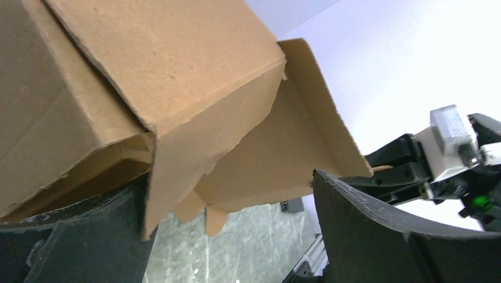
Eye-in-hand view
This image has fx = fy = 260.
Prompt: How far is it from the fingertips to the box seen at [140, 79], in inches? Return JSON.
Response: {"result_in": 3}

